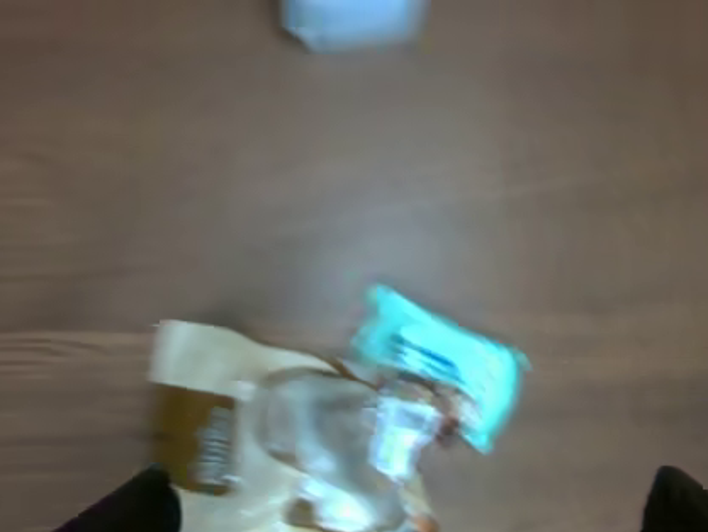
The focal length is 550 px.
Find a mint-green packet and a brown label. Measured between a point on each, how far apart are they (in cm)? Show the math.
Mint-green packet: pixel (408, 340), depth ≈ 40.2 cm
Brown label: pixel (194, 415), depth ≈ 39.2 cm
Offset in the image plane ≈ 16.2 cm
Depth offset = 40.2 - 39.2 = 1.0 cm
Distance = √(offset in the image plane² + depth offset²) = √(16.2² + 1.0²) = 16.2 cm
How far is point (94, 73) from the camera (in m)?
0.395
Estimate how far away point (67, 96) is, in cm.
39.1
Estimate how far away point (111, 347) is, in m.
0.388
